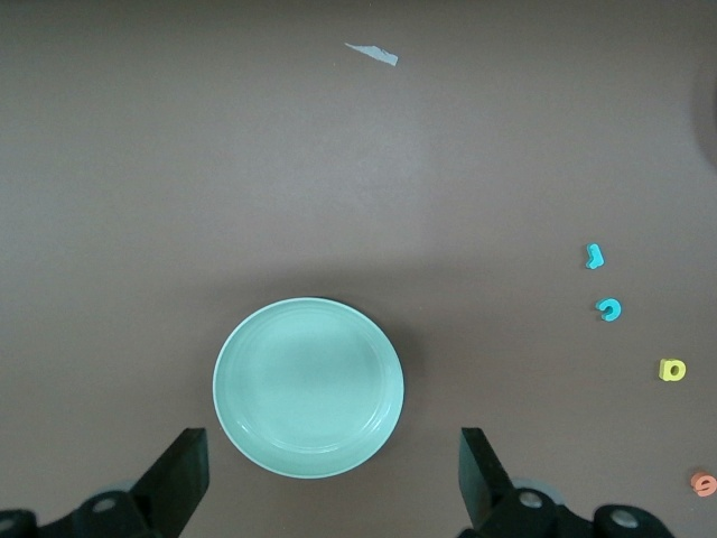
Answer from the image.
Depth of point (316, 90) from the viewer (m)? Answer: about 0.438m
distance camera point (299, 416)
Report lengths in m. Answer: about 0.478m
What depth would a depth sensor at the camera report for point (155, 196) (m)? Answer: about 0.447m
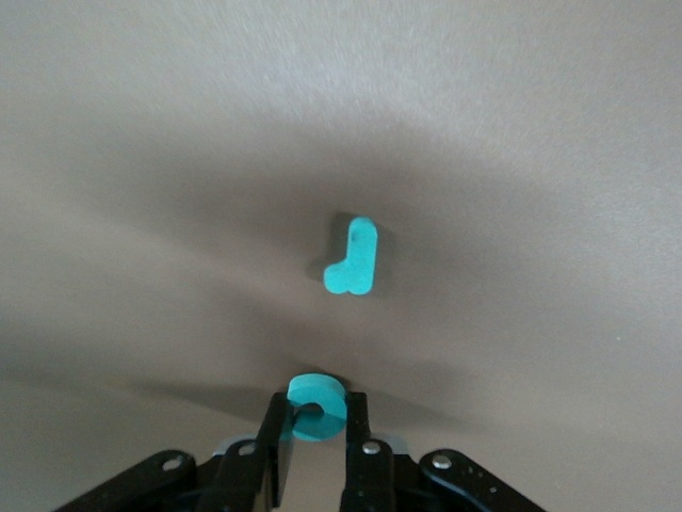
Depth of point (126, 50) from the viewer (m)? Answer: about 0.123m
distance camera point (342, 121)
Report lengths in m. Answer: about 0.131m
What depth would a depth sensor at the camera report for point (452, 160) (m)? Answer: about 0.136m
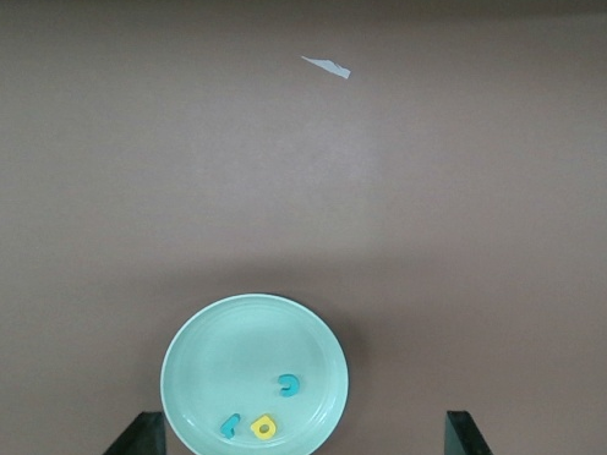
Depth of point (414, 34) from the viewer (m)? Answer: about 0.516m
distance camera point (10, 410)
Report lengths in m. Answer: about 0.529m
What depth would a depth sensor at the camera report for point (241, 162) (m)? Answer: about 0.520m
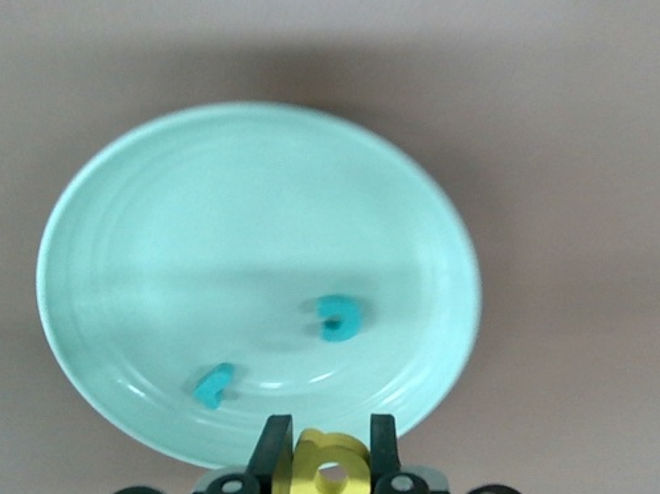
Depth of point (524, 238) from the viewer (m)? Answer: about 0.251m
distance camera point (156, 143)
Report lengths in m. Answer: about 0.215m
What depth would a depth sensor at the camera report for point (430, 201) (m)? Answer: about 0.220m
